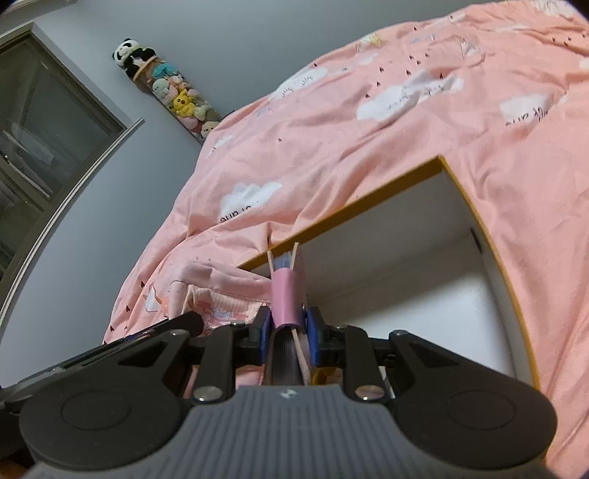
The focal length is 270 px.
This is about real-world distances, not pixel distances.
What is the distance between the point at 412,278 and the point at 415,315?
1.46 inches

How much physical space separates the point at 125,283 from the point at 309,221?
0.516 metres

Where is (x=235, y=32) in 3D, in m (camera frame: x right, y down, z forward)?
(-0.384, -1.533, 1.501)

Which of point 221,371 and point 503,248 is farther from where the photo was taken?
point 503,248

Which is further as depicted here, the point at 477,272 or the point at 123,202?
the point at 123,202

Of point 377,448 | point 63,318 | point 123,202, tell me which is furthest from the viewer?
point 123,202

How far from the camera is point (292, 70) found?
5.647 ft

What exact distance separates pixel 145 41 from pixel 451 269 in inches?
96.85

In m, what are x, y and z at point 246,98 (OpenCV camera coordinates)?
(-0.342, -1.175, 1.931)

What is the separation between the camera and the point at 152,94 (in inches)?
70.04

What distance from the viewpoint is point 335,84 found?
583 mm

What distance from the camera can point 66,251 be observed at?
3.542ft

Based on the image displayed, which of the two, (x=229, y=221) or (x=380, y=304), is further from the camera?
(x=229, y=221)

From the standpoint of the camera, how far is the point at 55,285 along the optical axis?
987mm

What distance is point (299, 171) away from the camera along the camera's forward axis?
1.529 ft

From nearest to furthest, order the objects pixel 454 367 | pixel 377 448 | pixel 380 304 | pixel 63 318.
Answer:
pixel 377 448
pixel 454 367
pixel 380 304
pixel 63 318

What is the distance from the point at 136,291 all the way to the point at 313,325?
578 millimetres

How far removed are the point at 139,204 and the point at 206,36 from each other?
4.335ft

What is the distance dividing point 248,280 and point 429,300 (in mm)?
165

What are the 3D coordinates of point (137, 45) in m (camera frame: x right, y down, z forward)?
(-1.177, -1.560, 1.457)

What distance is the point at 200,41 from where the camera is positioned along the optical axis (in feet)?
5.078

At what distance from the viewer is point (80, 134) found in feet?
4.471

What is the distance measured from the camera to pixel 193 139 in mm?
2073
